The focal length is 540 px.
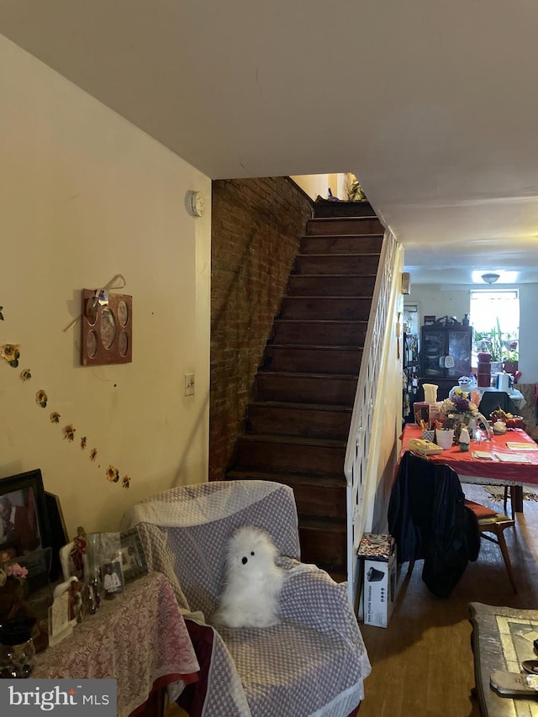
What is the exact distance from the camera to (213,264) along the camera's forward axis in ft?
10.8

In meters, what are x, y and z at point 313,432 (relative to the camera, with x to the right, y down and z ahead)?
(0.32, 0.53, 3.93)

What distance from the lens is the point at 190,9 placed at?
149 centimetres

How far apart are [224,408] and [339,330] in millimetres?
1354

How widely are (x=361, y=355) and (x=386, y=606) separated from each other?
181 cm

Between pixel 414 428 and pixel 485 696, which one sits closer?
pixel 485 696

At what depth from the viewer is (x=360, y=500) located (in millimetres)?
3252

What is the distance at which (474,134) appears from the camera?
2.38 metres

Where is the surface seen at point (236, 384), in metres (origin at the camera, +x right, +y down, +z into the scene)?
(-0.23, 0.18, 3.84)

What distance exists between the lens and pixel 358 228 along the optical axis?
211 inches

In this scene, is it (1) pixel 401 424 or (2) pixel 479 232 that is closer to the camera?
(2) pixel 479 232

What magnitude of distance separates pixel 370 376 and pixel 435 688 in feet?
5.74

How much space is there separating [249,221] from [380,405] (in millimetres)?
1660

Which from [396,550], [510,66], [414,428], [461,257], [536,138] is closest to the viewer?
[510,66]

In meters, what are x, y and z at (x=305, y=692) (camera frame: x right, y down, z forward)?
(0.13, 1.16, 1.90)

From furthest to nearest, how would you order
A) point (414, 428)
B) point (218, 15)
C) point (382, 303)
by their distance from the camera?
1. point (414, 428)
2. point (382, 303)
3. point (218, 15)

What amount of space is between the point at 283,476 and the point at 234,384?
0.71 metres

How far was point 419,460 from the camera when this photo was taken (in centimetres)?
350

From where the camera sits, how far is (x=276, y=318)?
15.4 ft

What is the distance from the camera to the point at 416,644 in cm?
288

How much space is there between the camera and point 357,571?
10.4 feet

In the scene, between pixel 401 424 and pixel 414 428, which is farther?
pixel 401 424

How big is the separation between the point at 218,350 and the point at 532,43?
7.56 feet
